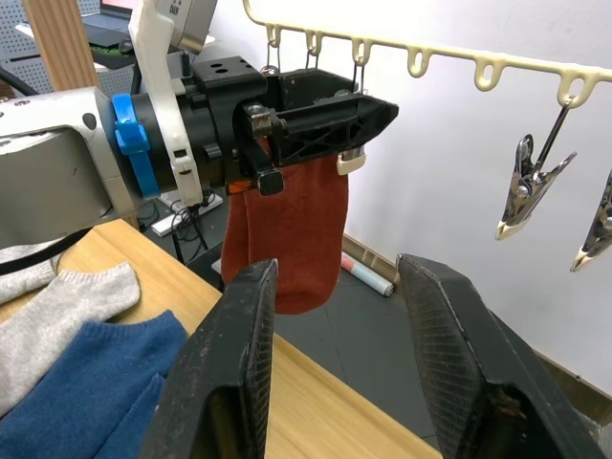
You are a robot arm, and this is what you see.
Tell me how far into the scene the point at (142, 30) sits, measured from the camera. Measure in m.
0.150 m, roughly.

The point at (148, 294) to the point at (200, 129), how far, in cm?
Looks like 25.7 cm.

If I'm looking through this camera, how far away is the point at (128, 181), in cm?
Estimated at 17.9 cm.

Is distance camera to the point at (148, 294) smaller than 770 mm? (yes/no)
Yes

